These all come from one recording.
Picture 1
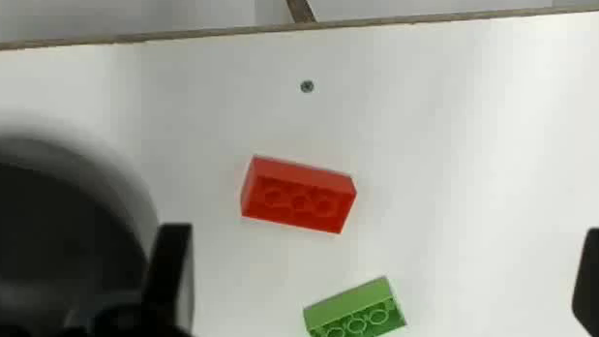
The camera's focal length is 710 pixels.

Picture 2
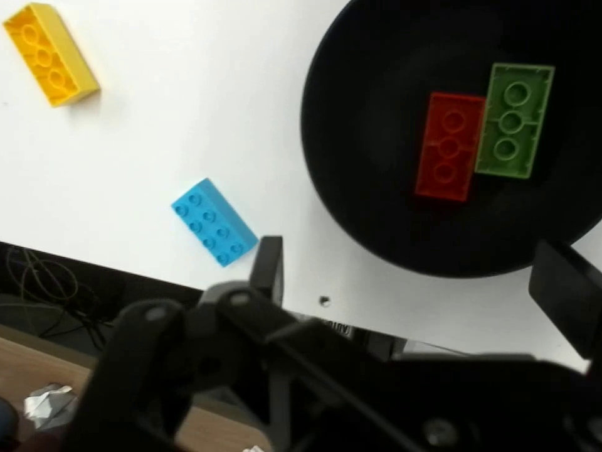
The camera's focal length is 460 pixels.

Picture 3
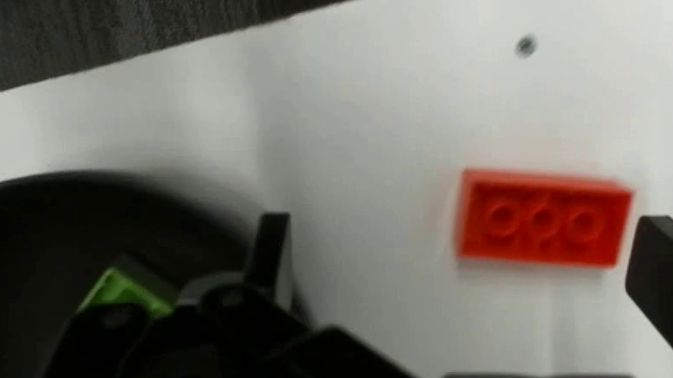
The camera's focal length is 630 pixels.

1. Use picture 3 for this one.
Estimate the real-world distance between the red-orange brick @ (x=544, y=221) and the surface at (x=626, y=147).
Roughly 4.8 centimeters in a straight line.
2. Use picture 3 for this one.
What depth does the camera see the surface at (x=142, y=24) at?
I'd say 99.4 centimeters.
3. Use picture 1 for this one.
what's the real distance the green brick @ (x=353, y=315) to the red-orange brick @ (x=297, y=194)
approx 11.5 centimeters
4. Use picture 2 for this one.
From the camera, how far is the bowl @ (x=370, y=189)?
About 29.7 centimeters from the camera.
